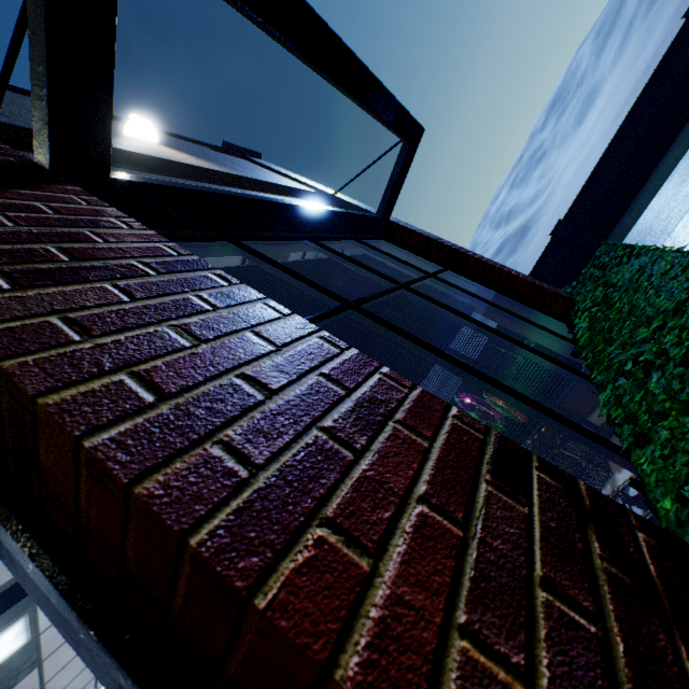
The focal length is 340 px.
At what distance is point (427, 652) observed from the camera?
418 mm

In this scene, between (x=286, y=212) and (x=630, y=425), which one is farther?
(x=286, y=212)

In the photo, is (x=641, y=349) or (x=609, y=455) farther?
(x=641, y=349)

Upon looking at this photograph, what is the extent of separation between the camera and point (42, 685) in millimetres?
5672

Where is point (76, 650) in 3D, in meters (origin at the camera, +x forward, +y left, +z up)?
(0.79, 0.62, -0.71)

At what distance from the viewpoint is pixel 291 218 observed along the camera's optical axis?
3.16 metres

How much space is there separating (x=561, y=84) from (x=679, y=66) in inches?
2436

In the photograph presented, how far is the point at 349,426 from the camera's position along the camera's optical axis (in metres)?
0.73

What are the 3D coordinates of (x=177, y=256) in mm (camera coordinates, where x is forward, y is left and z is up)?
(1191, 579, 303)

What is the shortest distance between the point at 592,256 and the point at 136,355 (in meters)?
5.74

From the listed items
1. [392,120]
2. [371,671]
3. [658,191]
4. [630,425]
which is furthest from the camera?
[658,191]

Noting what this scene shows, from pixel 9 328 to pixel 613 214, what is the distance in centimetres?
1408

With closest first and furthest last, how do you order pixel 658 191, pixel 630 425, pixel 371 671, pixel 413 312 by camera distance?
pixel 371 671, pixel 630 425, pixel 413 312, pixel 658 191

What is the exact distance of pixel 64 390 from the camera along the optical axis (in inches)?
22.1

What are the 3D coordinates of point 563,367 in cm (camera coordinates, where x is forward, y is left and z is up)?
(275, -175, -19)

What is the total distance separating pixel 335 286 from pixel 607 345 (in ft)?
7.44

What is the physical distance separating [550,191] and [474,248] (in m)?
35.1

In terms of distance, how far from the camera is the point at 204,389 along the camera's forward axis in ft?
2.22

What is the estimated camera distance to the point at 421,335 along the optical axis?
3.07 meters

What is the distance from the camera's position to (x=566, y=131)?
150ft

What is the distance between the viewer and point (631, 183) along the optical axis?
1034 cm

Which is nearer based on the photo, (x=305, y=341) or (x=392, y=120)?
(x=305, y=341)

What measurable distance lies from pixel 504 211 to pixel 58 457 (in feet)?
232
